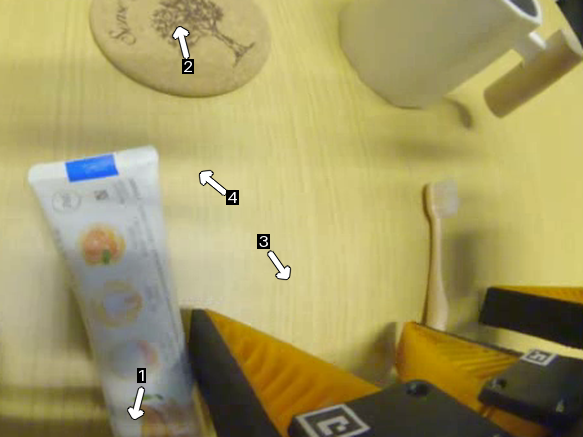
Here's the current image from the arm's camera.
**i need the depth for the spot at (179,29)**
Close to 18.6 cm.

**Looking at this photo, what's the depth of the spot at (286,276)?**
Depth: 19.2 cm.

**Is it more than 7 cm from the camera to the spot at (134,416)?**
Yes

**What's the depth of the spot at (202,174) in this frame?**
Estimated at 17.9 cm.

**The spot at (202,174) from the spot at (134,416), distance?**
12.0 cm or so.

